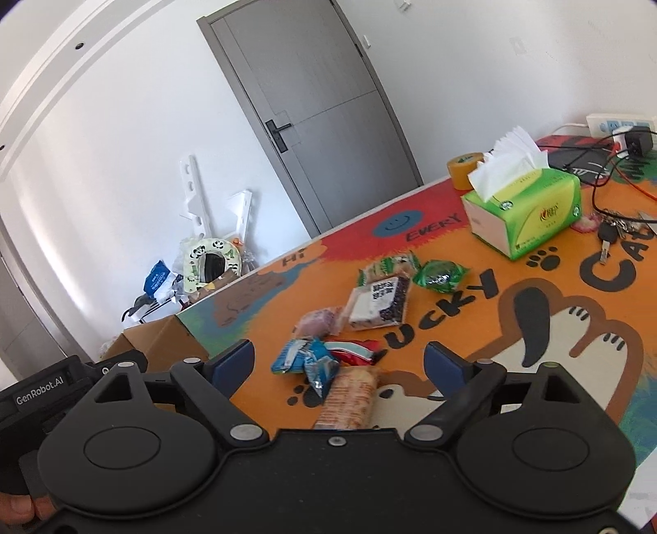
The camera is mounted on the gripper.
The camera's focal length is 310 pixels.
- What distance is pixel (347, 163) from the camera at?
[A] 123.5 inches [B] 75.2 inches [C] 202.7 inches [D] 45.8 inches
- [B]
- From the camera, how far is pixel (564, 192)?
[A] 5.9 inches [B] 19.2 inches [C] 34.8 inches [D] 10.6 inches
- [D]
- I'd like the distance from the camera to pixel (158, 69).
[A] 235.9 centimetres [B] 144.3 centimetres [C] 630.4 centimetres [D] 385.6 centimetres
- [B]
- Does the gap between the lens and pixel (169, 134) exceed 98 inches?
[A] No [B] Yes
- [A]
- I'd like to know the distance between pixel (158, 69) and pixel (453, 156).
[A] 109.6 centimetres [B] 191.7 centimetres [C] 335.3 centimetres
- [B]
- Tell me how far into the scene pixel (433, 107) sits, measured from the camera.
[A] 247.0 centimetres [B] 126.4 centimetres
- [B]
